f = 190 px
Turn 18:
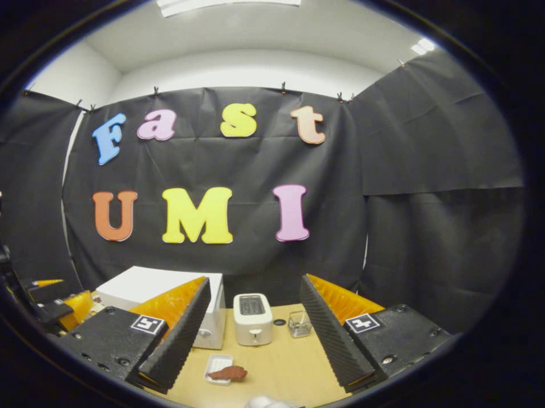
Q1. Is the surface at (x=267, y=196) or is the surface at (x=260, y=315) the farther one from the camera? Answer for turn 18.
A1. The surface at (x=267, y=196)

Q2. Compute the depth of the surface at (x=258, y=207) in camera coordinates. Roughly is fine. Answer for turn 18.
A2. 0.87 meters

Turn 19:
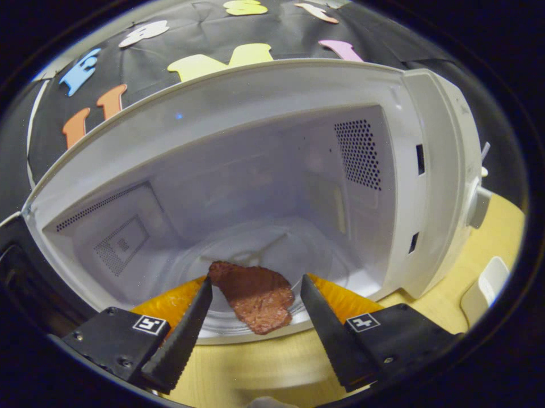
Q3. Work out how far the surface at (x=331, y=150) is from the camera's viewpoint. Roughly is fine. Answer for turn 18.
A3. 0.93 meters

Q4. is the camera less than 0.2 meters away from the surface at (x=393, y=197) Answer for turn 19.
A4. Yes

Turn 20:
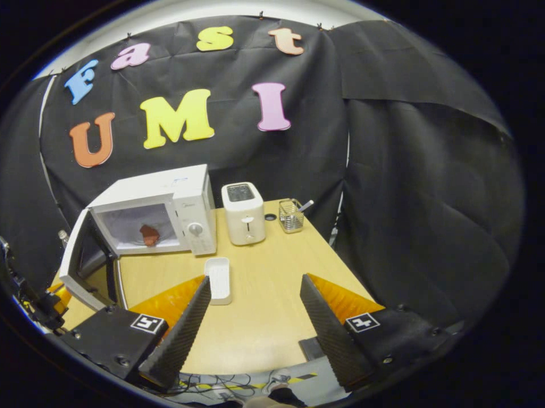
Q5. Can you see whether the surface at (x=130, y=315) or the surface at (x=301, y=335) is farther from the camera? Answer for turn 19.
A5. The surface at (x=301, y=335)

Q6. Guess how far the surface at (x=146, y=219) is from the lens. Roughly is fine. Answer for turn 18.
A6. 0.73 meters

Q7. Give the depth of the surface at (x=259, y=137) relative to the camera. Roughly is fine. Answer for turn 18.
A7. 0.90 meters

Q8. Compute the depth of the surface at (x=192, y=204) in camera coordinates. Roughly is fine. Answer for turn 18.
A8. 0.83 meters

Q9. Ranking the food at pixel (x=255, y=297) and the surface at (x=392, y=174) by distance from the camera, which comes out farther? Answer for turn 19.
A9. The food at pixel (x=255, y=297)

